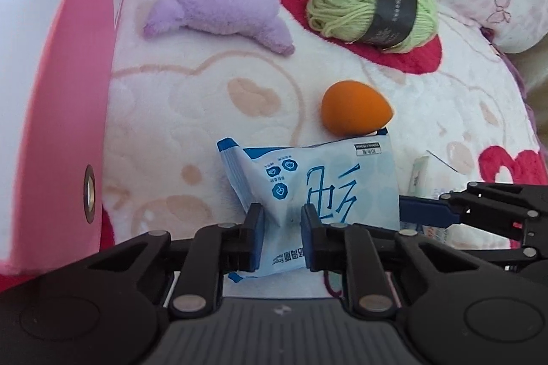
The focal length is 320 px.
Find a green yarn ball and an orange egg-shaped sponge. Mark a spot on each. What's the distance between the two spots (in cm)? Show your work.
Green yarn ball: pixel (370, 2), depth ≈ 22.1 cm
Orange egg-shaped sponge: pixel (356, 109), depth ≈ 19.6 cm
Difference across the image ≈ 8.8 cm
Depth difference = 22.1 − 19.6 = 2.5 cm
Total distance = √(difference across the image² + depth difference²) = √(8.8² + 2.5²) = 9.1 cm
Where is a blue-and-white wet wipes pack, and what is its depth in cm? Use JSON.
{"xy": [320, 181], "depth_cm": 16.7}
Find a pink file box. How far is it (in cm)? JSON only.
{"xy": [78, 87], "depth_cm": 9.9}
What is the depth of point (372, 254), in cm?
8.1
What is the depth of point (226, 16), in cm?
19.8
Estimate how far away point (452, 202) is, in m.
0.179
